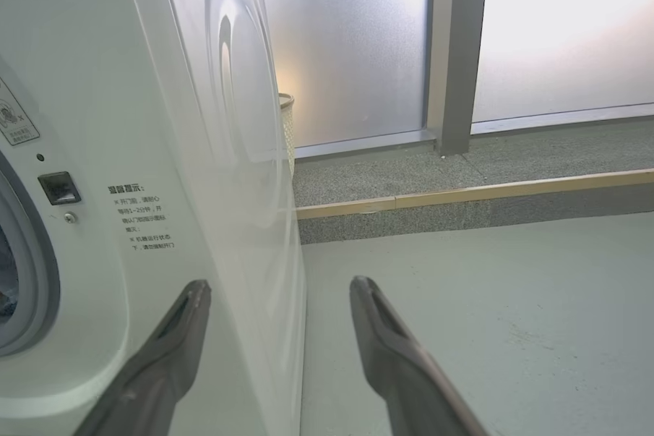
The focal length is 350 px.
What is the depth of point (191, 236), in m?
0.226
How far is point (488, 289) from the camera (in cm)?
75.4
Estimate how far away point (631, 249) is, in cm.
77.2
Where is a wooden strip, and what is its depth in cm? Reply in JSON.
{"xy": [543, 185], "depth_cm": 85.2}
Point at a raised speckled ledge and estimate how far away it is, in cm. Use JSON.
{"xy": [383, 172], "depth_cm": 102.1}
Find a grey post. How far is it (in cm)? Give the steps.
Location: (456, 58)
Edges: (428, 67), (477, 69)
Size in pixels = √((477 − 428)² + (69 − 67)²) = 49 px
Actual size ≈ 13.2 cm
Distance = focal length × actual size ÷ size in pixels = 350 × 13.2 ÷ 49 = 94.3 cm
